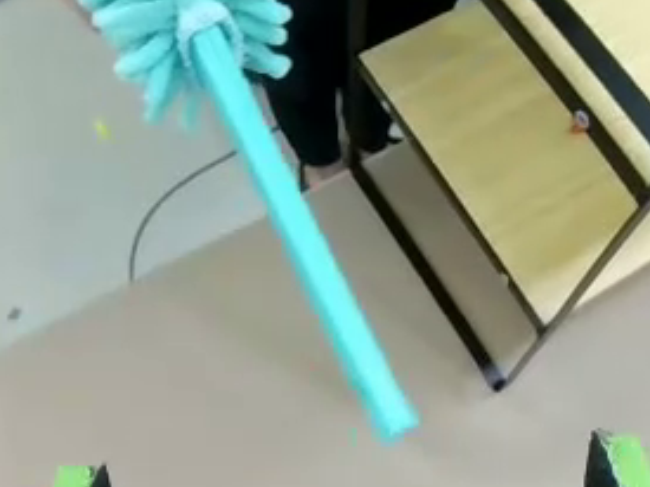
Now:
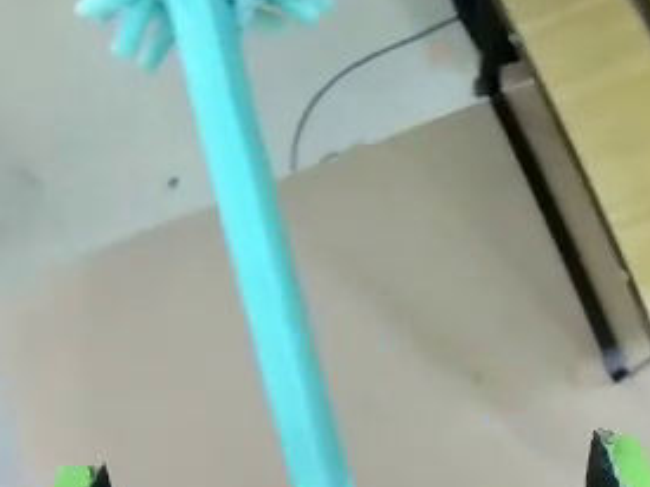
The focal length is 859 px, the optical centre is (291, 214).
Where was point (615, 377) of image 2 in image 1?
[496, 387]
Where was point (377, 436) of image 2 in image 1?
[299, 474]
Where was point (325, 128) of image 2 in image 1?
[159, 248]
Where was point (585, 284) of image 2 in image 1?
[459, 317]
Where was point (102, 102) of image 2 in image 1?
out of view
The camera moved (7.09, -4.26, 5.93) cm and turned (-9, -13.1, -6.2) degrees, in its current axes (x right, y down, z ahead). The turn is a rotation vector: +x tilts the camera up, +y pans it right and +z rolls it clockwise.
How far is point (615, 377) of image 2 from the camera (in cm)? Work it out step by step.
Same point in image 1: (496, 387)
Lens distortion: too large to triangulate
Depth by eye ≈ 49.3 cm
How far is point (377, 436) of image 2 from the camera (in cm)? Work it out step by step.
Same point in image 1: (299, 474)
Lens distortion: too large to triangulate
Depth by eye ≈ 52.2 cm
